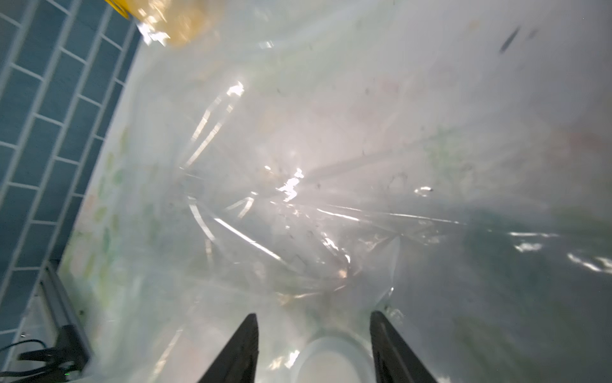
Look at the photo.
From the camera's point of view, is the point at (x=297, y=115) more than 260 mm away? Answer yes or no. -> no
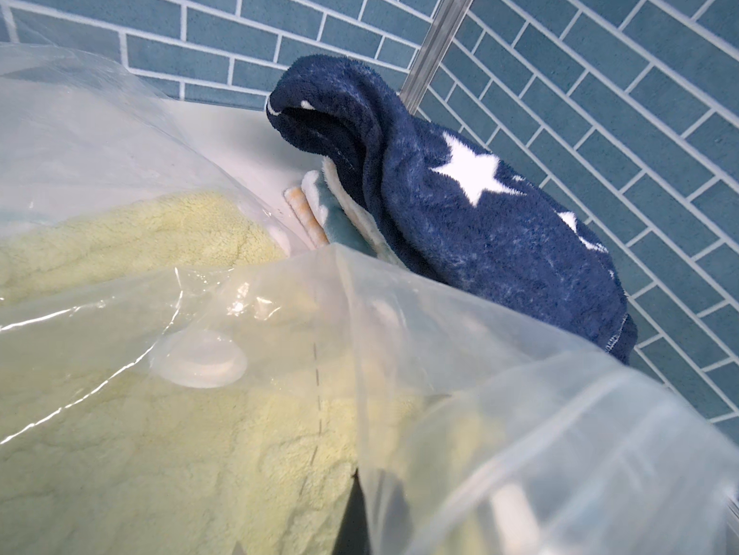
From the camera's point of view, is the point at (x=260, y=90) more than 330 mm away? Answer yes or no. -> yes
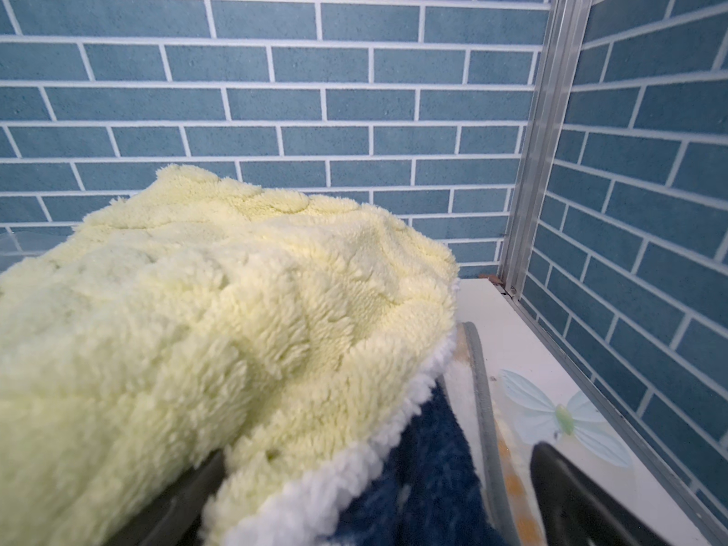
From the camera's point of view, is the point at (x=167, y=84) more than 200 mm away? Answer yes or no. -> yes
